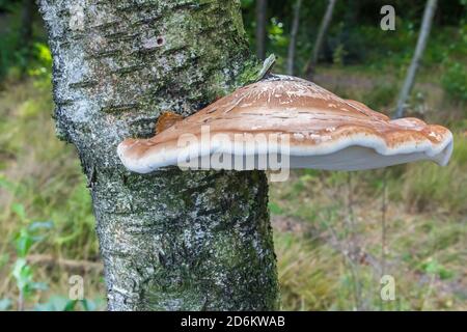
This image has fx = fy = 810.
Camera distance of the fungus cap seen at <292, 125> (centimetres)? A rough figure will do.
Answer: Estimated at 52 centimetres.
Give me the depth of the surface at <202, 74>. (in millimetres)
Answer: About 593 millimetres.
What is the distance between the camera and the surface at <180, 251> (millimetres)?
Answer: Around 603 millimetres.
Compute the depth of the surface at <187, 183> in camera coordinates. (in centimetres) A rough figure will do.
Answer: 59 centimetres from the camera.
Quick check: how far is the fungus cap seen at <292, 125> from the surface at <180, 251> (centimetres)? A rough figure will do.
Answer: roughly 15 centimetres
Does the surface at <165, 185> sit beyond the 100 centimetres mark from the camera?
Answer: no
